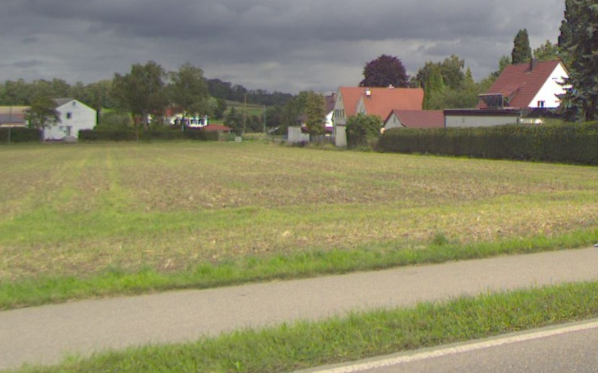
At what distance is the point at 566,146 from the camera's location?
5230 centimetres

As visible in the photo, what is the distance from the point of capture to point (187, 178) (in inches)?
78.2

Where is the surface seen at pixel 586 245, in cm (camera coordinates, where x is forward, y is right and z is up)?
(1169, 459, -94)

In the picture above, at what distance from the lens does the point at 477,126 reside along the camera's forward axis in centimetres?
6646

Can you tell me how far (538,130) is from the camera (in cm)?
5580

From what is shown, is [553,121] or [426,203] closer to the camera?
[426,203]

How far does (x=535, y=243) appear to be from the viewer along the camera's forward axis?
11857 millimetres

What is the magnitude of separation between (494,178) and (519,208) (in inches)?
534

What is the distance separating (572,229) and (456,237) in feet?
6.87

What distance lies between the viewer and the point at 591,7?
59.1 meters

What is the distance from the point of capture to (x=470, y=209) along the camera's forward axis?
18752 millimetres

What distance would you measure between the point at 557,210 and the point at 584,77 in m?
50.1

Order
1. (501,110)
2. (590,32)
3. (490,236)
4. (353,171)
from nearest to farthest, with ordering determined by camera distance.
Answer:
(490,236)
(353,171)
(590,32)
(501,110)

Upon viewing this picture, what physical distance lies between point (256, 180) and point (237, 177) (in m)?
0.08

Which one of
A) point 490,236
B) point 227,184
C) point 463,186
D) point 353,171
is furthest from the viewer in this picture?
point 353,171

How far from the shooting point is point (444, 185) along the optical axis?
28.0m

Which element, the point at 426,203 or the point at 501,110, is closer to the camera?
the point at 426,203

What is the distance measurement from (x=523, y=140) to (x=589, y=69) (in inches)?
382

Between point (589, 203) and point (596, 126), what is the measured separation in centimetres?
3308

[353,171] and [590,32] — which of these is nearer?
[353,171]

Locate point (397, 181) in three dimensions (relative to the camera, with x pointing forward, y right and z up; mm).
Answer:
(30452, 4056, 160)

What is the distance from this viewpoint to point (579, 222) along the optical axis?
13360 mm

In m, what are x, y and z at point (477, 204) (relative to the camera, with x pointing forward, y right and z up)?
(19.42, 4.67, -0.49)
